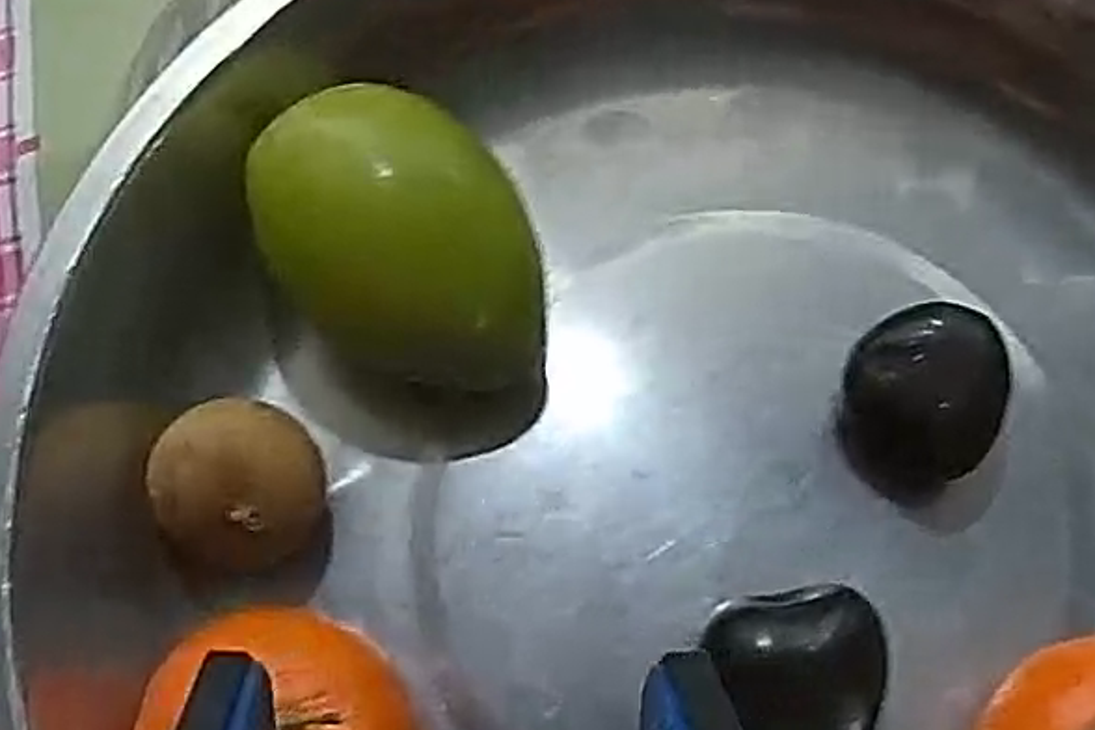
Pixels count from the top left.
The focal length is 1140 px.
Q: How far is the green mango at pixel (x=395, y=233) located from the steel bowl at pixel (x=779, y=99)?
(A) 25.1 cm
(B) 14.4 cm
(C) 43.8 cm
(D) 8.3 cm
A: D
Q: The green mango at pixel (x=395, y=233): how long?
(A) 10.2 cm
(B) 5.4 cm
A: B
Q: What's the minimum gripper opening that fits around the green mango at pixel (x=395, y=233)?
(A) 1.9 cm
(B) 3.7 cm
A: B
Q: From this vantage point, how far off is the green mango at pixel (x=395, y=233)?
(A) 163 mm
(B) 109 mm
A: A
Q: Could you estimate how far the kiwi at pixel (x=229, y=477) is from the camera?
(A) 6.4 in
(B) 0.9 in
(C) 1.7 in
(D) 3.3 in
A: A
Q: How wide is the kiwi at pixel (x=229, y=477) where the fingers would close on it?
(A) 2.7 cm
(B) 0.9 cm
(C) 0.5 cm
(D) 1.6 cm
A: A
